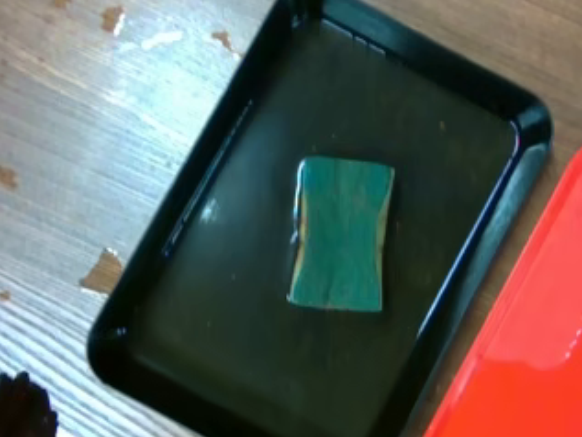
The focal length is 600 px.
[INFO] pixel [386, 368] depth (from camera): 0.380 m
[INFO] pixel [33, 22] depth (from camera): 0.410 m
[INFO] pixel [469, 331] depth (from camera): 0.379 m
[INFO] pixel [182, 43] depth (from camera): 0.402 m
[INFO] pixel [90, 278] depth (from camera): 0.398 m
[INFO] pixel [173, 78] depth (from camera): 0.401 m
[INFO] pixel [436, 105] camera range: 0.386 m
